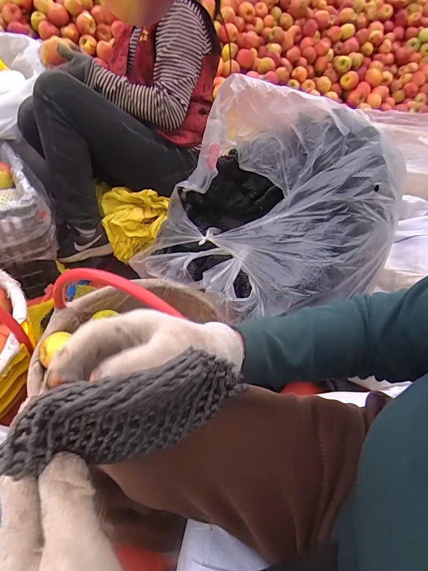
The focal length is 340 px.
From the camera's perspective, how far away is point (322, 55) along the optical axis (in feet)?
5.658

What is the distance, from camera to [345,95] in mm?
1811

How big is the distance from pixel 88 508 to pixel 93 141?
893mm

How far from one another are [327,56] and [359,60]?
0.197 metres

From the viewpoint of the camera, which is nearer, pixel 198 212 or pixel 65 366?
pixel 65 366

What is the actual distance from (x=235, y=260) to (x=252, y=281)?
0.227ft

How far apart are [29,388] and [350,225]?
617 mm

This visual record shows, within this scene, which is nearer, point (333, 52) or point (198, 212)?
point (198, 212)

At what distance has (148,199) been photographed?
97.1 centimetres

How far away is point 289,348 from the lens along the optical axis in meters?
0.314

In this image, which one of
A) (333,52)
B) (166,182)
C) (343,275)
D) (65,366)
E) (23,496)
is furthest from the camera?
(333,52)

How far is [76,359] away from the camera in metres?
0.217

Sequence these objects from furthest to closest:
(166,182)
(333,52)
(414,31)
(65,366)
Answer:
1. (414,31)
2. (333,52)
3. (166,182)
4. (65,366)

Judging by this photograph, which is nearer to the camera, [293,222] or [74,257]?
[293,222]

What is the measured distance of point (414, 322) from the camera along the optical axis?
30.2 centimetres

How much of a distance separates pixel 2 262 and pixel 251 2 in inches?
69.58

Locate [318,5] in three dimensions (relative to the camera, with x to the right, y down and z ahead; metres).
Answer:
(0.530, -1.425, 1.743)

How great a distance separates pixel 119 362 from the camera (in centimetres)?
21.7

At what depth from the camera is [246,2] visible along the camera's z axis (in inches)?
64.98

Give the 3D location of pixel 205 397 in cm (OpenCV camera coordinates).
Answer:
(-0.5, 6.4, 19.7)

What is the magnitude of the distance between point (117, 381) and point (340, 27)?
217.9 centimetres

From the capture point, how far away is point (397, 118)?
130.7 centimetres

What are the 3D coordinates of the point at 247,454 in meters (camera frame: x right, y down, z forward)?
(0.032, 0.159, 0.324)
